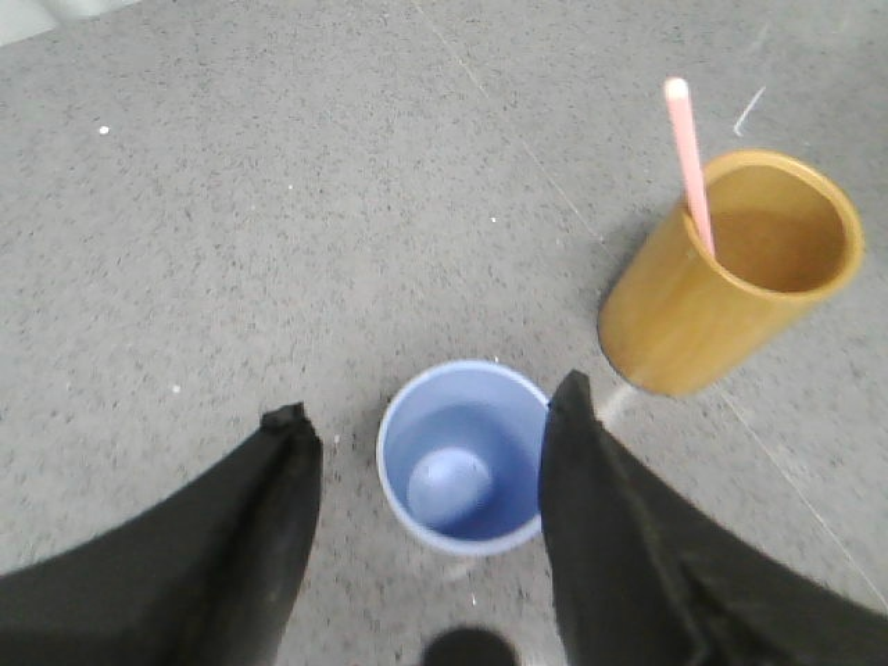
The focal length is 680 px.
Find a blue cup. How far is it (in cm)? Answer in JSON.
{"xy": [461, 430], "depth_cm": 35.9}
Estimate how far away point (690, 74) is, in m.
0.520
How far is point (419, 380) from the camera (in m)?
0.286
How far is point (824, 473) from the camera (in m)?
0.392
